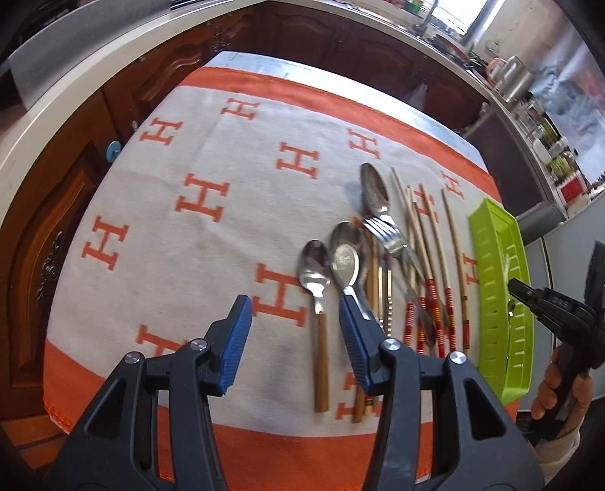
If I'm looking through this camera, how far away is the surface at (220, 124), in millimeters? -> 249 millimeters.
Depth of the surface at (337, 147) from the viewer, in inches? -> 10.8 inches.
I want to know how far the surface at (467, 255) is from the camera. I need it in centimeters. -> 26.0 centimeters.
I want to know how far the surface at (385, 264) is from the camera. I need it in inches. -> 8.7 inches.
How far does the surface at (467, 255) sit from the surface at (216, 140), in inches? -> 14.0 inches.
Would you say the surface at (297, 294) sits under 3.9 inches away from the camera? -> No.
